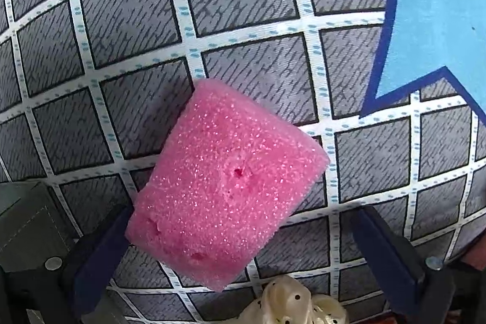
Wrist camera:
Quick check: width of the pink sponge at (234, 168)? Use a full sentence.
Measured across, the pink sponge at (234, 168) comes to 5.1 cm.
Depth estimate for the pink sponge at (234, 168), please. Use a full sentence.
The distance from the camera to the pink sponge at (234, 168) is 8.6 cm.
